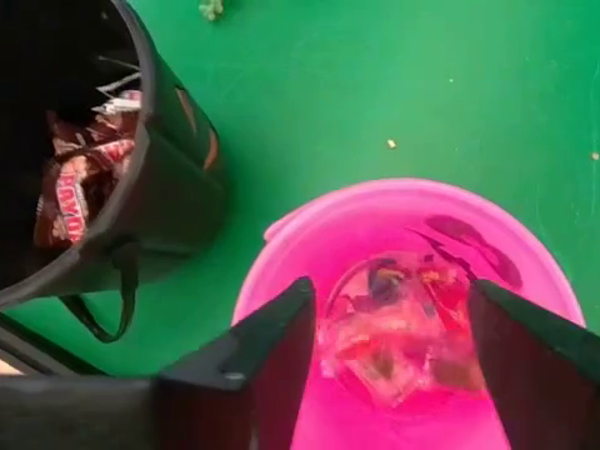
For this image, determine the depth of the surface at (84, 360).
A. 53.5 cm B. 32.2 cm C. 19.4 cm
B
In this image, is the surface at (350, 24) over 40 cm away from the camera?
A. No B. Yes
A
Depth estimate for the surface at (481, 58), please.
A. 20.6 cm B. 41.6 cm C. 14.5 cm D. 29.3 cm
D
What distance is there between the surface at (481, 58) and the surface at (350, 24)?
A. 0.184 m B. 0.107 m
B
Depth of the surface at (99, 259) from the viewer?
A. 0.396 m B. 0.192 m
B
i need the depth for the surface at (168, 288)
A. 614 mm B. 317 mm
B
